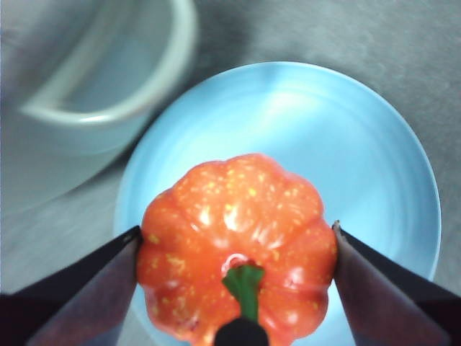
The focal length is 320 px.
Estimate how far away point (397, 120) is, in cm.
21.4
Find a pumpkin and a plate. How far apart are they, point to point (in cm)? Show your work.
Pumpkin: pixel (237, 246), depth ≈ 10.3 cm
Plate: pixel (346, 130), depth ≈ 23.3 cm
Offset in the image plane ≈ 9.5 cm
Depth offset = 23.3 − 10.3 = 13.0 cm
Straight-line distance = √(offset in the image plane² + depth offset²) = √(9.5² + 13.0²) = 16.1 cm
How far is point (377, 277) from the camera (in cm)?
9.3
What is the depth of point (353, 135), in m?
0.232
